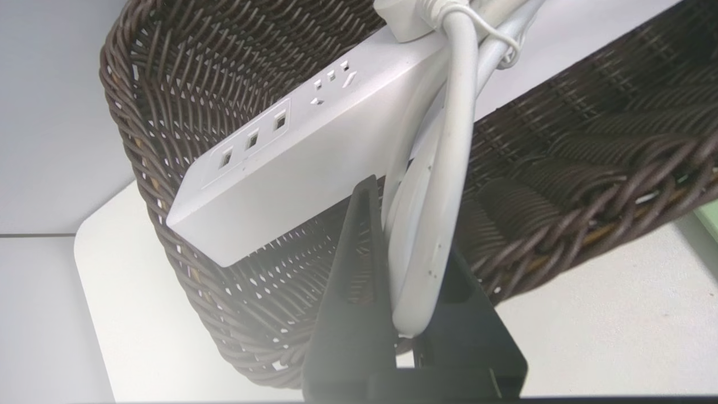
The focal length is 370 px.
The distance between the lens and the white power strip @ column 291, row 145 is 16 cm.
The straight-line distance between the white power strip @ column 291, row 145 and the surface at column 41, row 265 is 30 cm.
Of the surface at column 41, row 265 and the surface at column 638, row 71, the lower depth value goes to the surface at column 638, row 71.
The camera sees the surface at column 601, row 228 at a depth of 11 cm.
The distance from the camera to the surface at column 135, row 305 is 31 cm.
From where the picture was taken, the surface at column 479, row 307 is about 10 cm away.
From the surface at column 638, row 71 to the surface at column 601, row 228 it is 13 cm.
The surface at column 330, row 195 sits 18 cm from the camera.
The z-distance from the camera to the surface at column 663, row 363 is 18 cm.
